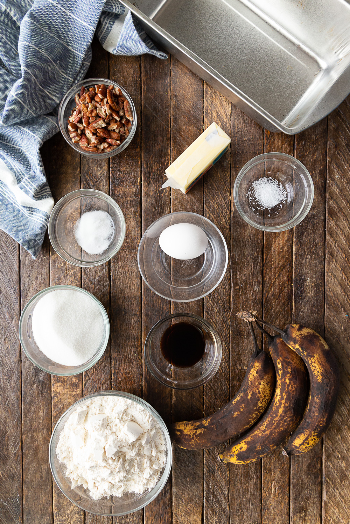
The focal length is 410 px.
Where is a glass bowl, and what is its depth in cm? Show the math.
Pixel: (114, 501)
Endpoints: (49, 450), (163, 486)
Span in the image = √((163 - 49)² + (486 - 450)²) = 120 px
Actual span ≈ 14.0 cm
Distance from the camera = focal length · actual span / span in the image = 410 · 14.0 / 120 = 47.8 cm
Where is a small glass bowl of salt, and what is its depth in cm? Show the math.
Pixel: (273, 191)
Endpoints: (235, 204), (311, 179)
Span in the image = √((311 - 235)² + (204 - 179)²) = 80 px
Actual span ≈ 9.7 cm
Distance from the camera = focal length · actual span / span in the image = 410 · 9.7 / 80 = 49.7 cm
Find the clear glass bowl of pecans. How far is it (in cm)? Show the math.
Pixel: (97, 118)
Endpoints: (80, 82), (115, 153)
Span in the image = √((115 - 80)² + (153 - 82)²) = 79 px
Actual span ≈ 9.2 cm
Distance from the camera = focal length · actual span / span in the image = 410 · 9.2 / 79 = 47.7 cm
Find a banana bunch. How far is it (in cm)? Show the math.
Pixel: (284, 406)
Endpoints: (184, 447), (329, 348)
Span in the image = √((329 - 184)² + (447 - 348)²) = 176 px
Actual span ≈ 19.8 cm
Distance from the camera = focal length · actual span / span in the image = 410 · 19.8 / 176 = 46.1 cm
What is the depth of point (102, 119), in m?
0.471
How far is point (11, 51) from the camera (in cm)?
48.5
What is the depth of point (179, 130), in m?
0.505
